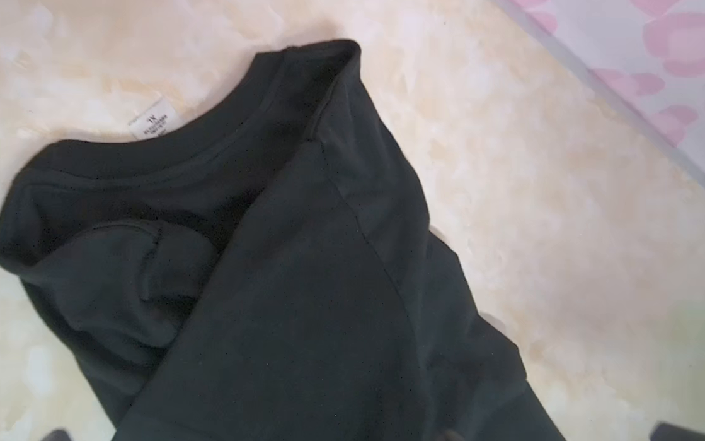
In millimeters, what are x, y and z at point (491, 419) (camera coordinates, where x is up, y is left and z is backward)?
(-139, -97, -354)

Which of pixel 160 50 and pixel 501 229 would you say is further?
pixel 501 229

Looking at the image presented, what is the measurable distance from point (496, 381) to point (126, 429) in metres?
0.261

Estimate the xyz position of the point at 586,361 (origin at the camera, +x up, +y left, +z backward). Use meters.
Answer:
(-0.111, -0.189, -0.422)

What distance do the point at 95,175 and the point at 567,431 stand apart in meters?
0.410

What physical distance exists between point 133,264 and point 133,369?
5.5 cm

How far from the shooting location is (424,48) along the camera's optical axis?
0.361 m

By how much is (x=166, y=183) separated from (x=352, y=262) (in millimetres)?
134

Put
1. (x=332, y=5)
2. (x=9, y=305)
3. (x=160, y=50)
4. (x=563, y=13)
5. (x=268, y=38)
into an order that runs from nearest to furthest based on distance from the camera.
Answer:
(x=9, y=305) → (x=160, y=50) → (x=268, y=38) → (x=332, y=5) → (x=563, y=13)

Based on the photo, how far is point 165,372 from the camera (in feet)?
0.705

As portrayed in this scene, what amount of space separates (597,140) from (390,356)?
0.959 feet

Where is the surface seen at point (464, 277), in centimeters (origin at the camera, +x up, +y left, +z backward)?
(-4.0, -7.8, -34.7)

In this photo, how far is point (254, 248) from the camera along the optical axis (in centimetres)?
24.9

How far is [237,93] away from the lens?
0.263 m

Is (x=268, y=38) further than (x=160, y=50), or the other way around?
(x=268, y=38)

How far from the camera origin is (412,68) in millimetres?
352

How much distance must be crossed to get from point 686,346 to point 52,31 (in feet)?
1.954

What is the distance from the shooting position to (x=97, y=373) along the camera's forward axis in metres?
0.205

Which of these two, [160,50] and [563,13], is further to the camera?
[563,13]

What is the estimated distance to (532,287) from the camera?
39.7cm

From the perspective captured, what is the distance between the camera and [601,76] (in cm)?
49.5

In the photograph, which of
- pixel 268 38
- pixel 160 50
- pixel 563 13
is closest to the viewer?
pixel 160 50

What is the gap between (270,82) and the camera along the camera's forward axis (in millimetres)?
276
